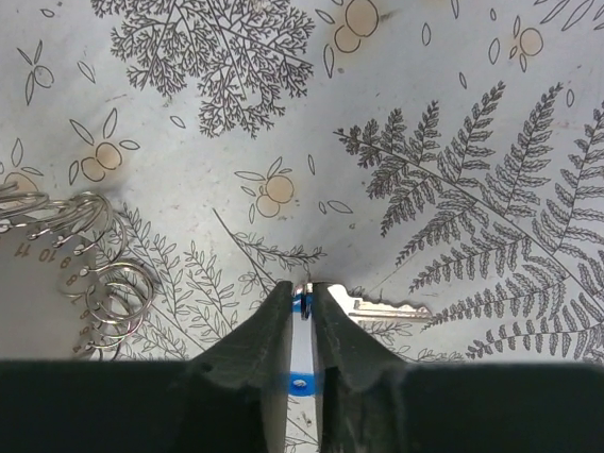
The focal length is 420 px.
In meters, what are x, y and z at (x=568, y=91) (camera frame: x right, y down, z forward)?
(0.084, -0.043, 0.131)

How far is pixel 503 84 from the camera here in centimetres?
13.1

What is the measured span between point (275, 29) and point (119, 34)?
0.163ft

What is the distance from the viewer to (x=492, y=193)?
0.143m

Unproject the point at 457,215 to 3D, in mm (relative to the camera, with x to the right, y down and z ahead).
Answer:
(55, -4, 146)

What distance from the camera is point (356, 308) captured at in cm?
16.0

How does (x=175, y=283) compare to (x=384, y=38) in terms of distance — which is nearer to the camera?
(x=384, y=38)

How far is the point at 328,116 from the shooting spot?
5.41 inches

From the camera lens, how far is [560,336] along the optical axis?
16.0 centimetres

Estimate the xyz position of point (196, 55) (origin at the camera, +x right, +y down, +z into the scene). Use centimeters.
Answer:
(-3.4, -5.4, 13.3)

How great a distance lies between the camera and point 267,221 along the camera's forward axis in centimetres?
15.1

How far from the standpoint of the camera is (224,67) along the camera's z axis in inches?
5.28

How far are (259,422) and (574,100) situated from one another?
135 millimetres

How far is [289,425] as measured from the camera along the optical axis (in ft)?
0.598

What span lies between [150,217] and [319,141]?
6.7cm

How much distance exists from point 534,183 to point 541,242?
2.3 centimetres

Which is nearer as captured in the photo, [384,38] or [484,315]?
[384,38]

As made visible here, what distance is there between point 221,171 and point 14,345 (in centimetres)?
8.4

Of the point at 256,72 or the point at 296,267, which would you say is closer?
the point at 256,72

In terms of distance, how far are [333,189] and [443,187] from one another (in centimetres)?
3.8

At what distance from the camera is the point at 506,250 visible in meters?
0.149
